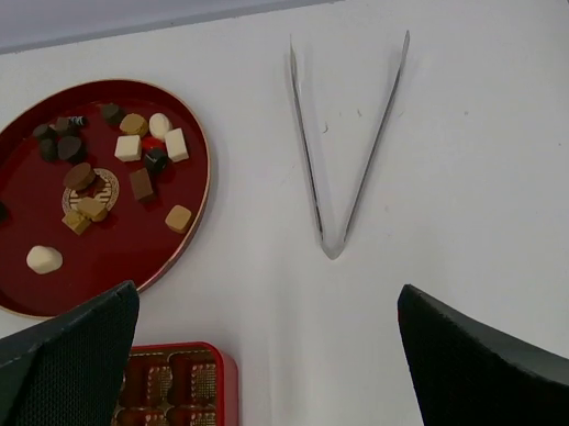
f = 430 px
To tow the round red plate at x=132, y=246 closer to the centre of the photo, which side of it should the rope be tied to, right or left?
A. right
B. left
A. right
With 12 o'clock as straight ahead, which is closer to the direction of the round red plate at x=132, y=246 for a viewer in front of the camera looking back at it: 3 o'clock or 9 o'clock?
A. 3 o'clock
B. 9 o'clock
A. 3 o'clock
